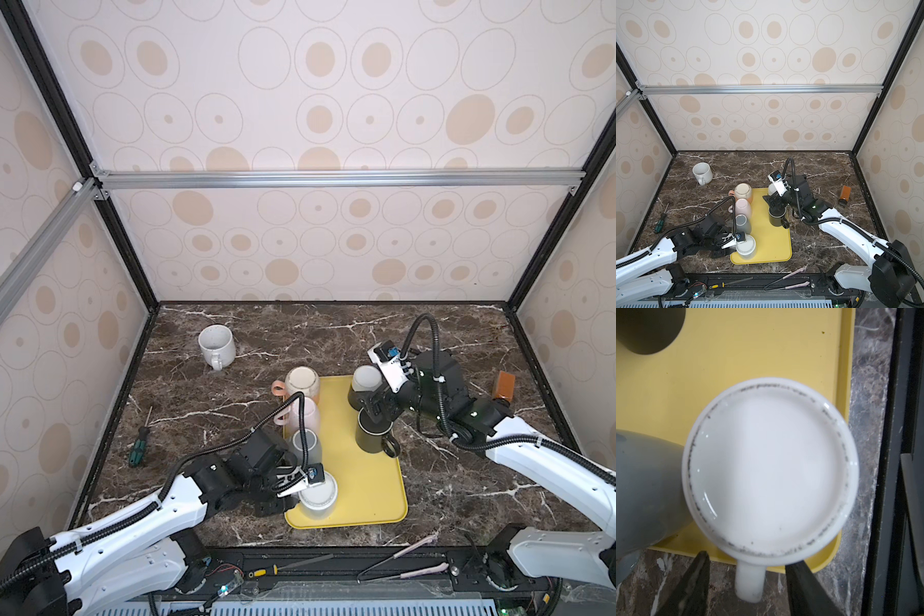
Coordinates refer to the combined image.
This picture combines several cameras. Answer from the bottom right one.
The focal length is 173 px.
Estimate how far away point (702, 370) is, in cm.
17.1
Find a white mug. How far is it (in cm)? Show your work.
Location: (770, 468)
Edge pixels: (724, 391), (816, 552)
Apparent span = √((816 − 724)² + (552 − 391)²) = 185 px
Actual span ≈ 7.8 cm
Distance from the camera = focal length × actual span / apparent span = 173 × 7.8 / 185 = 7.3 cm
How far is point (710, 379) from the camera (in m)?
0.169
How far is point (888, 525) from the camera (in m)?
0.141
